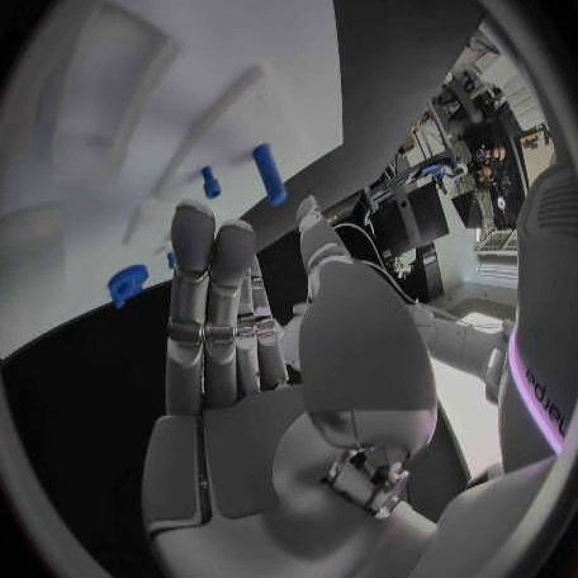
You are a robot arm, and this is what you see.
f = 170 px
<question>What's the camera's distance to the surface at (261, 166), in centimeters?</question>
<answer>about 12.5 centimeters</answer>
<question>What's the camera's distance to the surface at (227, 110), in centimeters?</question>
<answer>about 7.8 centimeters</answer>
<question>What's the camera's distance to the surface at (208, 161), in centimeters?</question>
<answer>about 10.8 centimeters</answer>
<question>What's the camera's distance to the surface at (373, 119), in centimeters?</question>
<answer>about 16.0 centimeters</answer>
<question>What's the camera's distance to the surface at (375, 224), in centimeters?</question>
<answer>about 114.5 centimeters</answer>
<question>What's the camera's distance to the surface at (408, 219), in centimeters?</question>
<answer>about 93.3 centimeters</answer>
